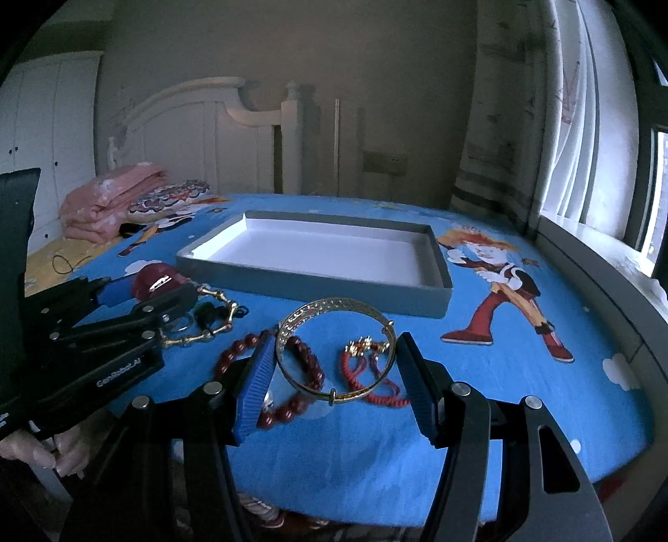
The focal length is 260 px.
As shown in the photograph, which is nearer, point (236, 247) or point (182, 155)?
point (236, 247)

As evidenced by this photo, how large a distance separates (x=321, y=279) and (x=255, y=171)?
1.030m

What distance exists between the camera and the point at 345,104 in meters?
0.879

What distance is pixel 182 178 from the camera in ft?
3.754

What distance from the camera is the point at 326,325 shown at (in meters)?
0.216

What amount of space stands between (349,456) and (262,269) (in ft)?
0.575

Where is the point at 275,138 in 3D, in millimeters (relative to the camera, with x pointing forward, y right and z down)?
(986, -264, -598)

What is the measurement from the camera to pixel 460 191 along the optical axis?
2.321ft

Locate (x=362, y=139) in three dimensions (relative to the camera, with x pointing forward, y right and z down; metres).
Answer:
(0.937, 0.104, -0.551)

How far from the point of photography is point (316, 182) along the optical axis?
3.457 ft

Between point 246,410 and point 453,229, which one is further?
point 453,229

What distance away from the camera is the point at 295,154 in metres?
0.984

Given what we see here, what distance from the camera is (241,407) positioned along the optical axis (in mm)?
69

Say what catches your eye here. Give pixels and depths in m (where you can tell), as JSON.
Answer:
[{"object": "patterned cushion", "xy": [167, 196], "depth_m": 0.778}, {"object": "window ledge", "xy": [606, 284]}, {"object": "red cord bracelet", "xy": [368, 375]}, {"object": "gold bangle", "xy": [334, 346]}, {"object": "dark red bead bracelet", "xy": [292, 400]}]

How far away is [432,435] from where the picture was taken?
6.5 cm

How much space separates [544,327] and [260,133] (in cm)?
116.8

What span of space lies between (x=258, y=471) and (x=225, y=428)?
2.95 inches
